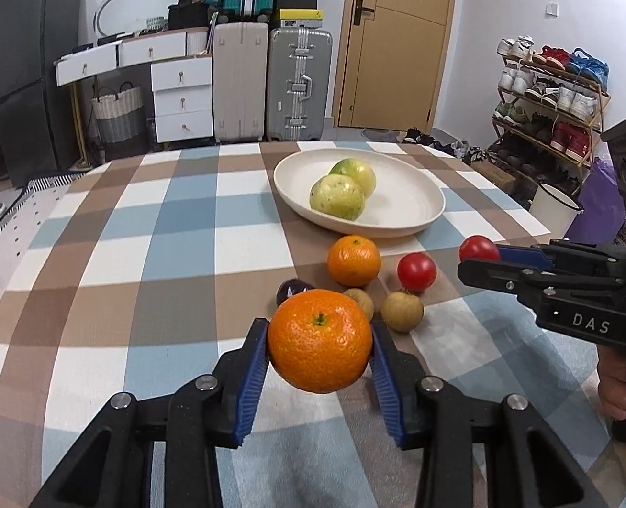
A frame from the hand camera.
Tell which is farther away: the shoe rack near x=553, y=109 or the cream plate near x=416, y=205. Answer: The shoe rack
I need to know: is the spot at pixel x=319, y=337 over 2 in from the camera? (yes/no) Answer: Yes
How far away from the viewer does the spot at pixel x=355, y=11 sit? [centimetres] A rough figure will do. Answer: 156 cm
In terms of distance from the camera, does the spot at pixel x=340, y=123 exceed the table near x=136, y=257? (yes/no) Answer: Yes
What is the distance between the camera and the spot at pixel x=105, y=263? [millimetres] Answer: 220 mm
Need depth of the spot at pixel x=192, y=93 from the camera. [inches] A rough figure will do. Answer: 53 in
